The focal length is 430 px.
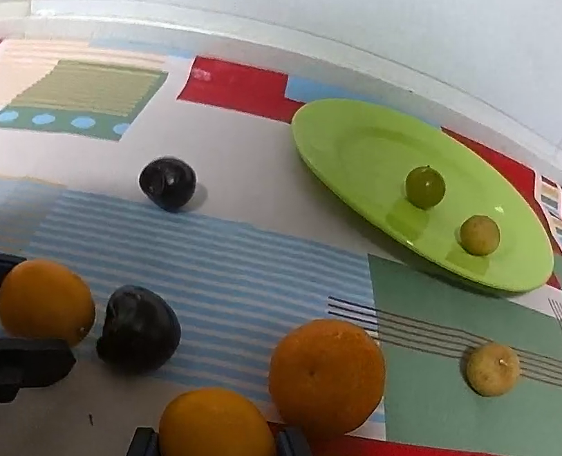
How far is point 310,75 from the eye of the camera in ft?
1.280

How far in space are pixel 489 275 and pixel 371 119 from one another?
182mm

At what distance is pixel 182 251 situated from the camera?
19.5 centimetres

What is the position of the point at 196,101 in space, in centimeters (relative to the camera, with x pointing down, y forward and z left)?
(-10.5, 33.1, 6.4)

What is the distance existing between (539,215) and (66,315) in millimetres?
424

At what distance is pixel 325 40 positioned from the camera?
1.254 ft

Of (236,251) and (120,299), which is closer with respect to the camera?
(120,299)

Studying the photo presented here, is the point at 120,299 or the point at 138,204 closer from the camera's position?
the point at 120,299

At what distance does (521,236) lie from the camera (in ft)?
0.968

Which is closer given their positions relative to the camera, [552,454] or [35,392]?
[35,392]

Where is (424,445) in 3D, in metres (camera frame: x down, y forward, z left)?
(0.084, 0.150, -0.062)

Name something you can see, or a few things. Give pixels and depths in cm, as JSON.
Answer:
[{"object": "green plate", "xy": [363, 153], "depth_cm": 32.0}, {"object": "green fruit", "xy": [425, 186], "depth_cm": 27.4}, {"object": "dark plum", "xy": [138, 325], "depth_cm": 12.9}, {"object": "yellowish fruit", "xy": [479, 234], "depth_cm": 24.7}]

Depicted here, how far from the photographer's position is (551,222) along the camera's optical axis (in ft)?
1.246

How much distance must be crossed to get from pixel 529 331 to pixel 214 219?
0.667ft

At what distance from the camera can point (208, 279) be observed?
186 mm

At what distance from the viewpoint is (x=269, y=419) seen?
0.463 ft

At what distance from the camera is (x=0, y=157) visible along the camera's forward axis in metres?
0.219

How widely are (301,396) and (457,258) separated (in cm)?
15.4
